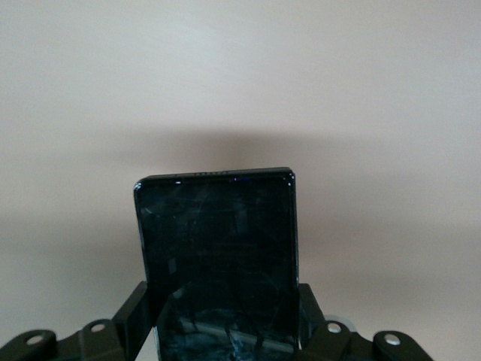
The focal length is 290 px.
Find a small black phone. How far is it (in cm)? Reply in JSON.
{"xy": [219, 232], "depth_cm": 12.9}
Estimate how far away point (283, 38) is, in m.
0.222
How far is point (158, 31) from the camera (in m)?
0.214
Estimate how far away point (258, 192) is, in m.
0.125
